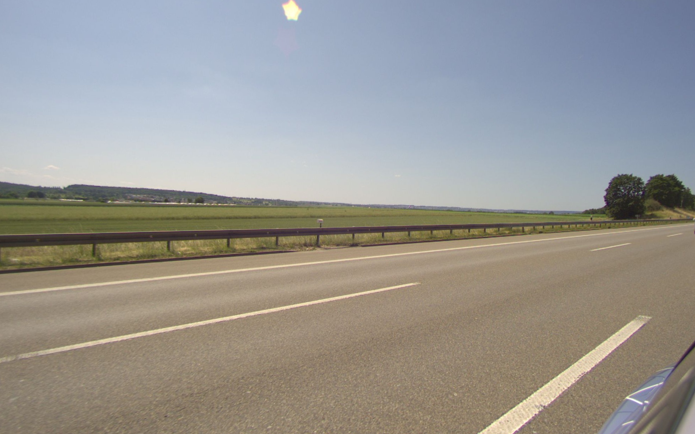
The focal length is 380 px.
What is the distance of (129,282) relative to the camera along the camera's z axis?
7747 millimetres

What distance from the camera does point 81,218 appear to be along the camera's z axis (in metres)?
54.9

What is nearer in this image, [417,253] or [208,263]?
[208,263]

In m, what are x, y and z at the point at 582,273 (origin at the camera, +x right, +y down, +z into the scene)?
(5.96, 1.38, 9.69)

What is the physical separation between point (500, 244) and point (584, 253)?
4323 millimetres

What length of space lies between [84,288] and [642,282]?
11580 millimetres

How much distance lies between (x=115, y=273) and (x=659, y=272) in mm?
13699

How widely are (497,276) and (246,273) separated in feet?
19.7

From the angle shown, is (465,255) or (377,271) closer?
(377,271)

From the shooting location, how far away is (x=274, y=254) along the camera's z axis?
12.9m

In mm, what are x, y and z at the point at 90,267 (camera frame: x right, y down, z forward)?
(-6693, 1280, 9617)

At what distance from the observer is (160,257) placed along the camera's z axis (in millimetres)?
10940

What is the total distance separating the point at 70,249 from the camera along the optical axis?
10270mm

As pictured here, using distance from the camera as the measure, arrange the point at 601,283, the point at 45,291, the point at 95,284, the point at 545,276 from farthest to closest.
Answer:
1. the point at 545,276
2. the point at 601,283
3. the point at 95,284
4. the point at 45,291

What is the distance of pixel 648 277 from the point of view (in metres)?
9.08

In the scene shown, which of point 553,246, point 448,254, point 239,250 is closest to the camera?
point 239,250

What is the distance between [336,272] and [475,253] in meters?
7.25

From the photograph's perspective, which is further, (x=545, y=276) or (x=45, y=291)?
(x=545, y=276)

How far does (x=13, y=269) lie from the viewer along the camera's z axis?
863 centimetres

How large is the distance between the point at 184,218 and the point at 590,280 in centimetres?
6516

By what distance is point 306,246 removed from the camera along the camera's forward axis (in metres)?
15.6

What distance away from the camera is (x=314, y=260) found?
38.5 feet

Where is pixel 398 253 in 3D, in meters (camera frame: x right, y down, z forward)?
(1.83, 1.29, 13.70)
